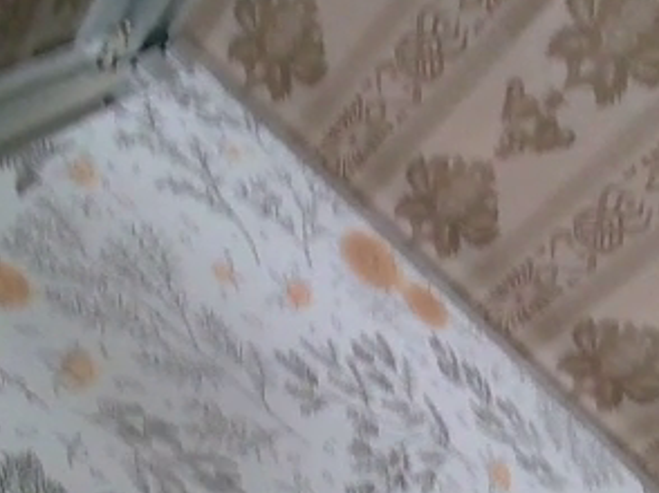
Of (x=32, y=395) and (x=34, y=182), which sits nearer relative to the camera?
(x=32, y=395)

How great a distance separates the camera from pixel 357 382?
0.423 m

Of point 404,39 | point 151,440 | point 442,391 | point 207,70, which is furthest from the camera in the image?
point 207,70

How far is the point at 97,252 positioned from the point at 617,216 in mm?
285

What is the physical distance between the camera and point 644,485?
509mm

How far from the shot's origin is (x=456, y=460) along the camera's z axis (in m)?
0.428

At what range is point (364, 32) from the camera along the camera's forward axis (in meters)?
0.513

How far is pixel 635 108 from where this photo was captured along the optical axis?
0.465m

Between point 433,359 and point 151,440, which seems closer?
point 151,440

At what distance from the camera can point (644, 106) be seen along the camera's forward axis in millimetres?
462

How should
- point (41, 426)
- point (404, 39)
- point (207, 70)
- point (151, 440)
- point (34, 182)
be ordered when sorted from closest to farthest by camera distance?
1. point (41, 426)
2. point (151, 440)
3. point (34, 182)
4. point (404, 39)
5. point (207, 70)

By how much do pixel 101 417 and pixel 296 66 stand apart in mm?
279

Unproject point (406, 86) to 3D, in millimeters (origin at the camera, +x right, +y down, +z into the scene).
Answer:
(45, -91, 515)

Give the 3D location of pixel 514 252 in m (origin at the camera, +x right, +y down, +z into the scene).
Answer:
(0.112, 0.004, 0.529)

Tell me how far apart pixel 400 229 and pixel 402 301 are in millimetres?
78

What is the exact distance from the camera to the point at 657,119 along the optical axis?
46.2 centimetres

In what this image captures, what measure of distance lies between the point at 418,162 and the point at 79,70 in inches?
7.85

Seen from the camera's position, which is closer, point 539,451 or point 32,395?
point 32,395

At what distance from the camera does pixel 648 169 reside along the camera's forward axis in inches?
18.68

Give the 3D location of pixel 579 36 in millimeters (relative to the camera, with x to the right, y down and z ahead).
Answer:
(129, -107, 462)

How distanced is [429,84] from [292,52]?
87 mm

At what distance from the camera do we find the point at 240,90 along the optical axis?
548 mm

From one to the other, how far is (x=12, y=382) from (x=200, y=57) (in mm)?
284
